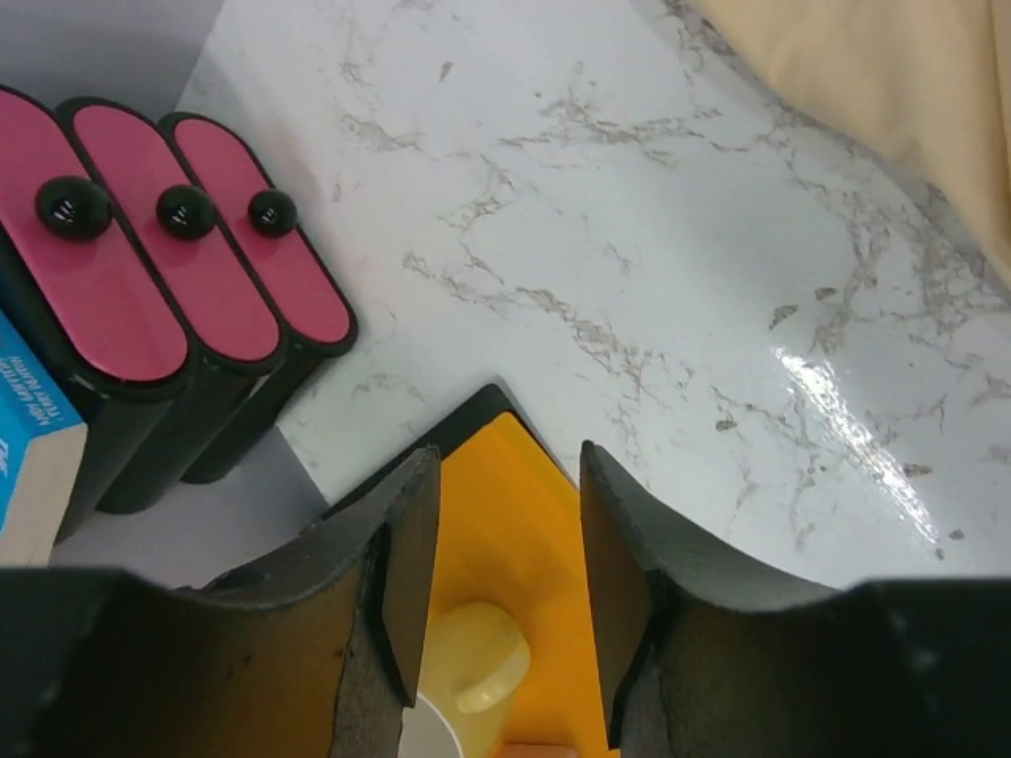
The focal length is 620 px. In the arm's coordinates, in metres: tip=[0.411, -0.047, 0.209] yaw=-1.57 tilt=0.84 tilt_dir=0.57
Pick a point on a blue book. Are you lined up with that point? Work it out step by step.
Blue book: at (43, 433)
Where the gripper would land if it went straight down: (709, 350)
Gap right in the picture: about -0.211 m
Gap up in the picture: about -0.022 m
Picture right, in the arm's axes = (cos(yaw), sin(yaw)) = (cos(-1.57), sin(-1.57)) = (0.001, -1.000)
Picture up, in the arm's axes = (-sin(yaw), cos(yaw)) = (1.000, 0.001)
Move = gap right * picture right + gap up * picture up = -0.211 * (0.001, -1.000) + (-0.022) * (1.000, 0.001) = (-0.022, 0.211) m
Goal = tip + move = (0.411, -0.047) + (-0.022, 0.211) = (0.389, 0.164) m
Distance to move = sqrt((-0.022)^2 + 0.211^2) = 0.212 m
Lined up (within 0.02 m)? 0.212 >= 0.02, so no
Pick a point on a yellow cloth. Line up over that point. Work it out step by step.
Yellow cloth: at (907, 75)
Where the gripper would land if it went straight down: (709, 350)
Gap right in the picture: about 0.074 m
Gap up in the picture: about 0.113 m
Picture right, in the arm's axes = (cos(yaw), sin(yaw)) = (cos(-1.57), sin(-1.57)) = (0.001, -1.000)
Picture up, in the arm's axes = (-sin(yaw), cos(yaw)) = (1.000, 0.001)
Move = gap right * picture right + gap up * picture up = 0.074 * (0.001, -1.000) + 0.113 * (1.000, 0.001) = (0.113, -0.074) m
Goal = tip + move = (0.411, -0.047) + (0.113, -0.074) = (0.524, -0.121) m
Distance to move = sqrt(0.113^2 + (-0.074)^2) = 0.135 m
Lined up before the move (within 0.02 m)? 0.135 >= 0.02, so no
